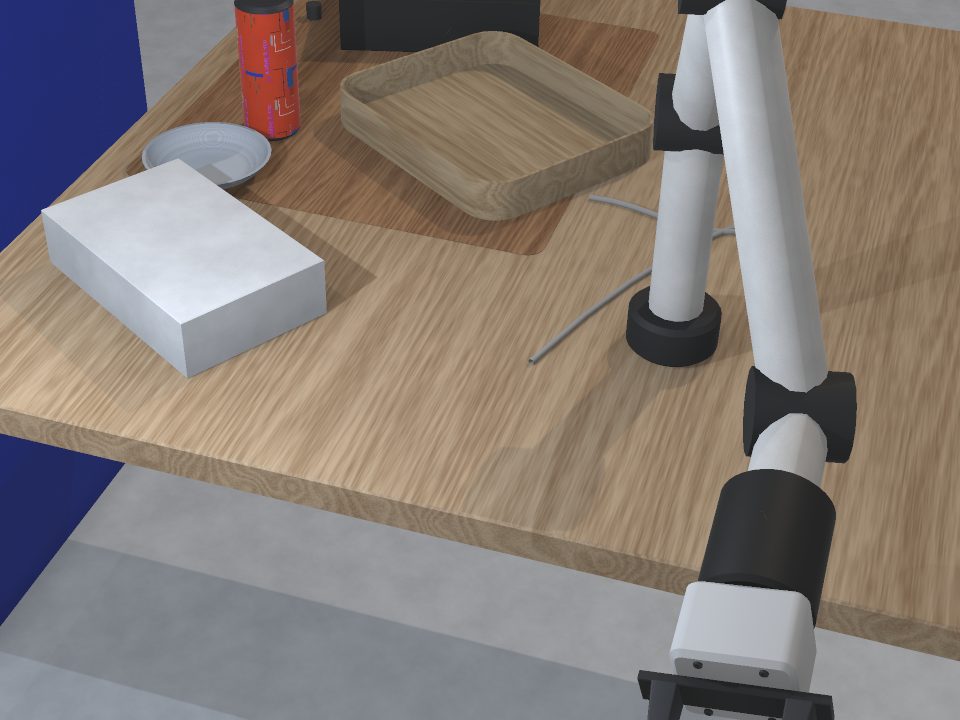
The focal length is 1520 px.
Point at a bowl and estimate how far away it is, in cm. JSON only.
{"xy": [212, 151], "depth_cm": 140.1}
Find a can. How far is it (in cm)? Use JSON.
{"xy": [268, 67], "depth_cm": 137.8}
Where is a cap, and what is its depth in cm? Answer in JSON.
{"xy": [313, 10], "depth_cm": 163.0}
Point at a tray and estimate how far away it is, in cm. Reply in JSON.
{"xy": [496, 123], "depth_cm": 145.8}
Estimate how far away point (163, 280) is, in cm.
115.3
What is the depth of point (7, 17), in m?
1.702
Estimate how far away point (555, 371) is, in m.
1.158
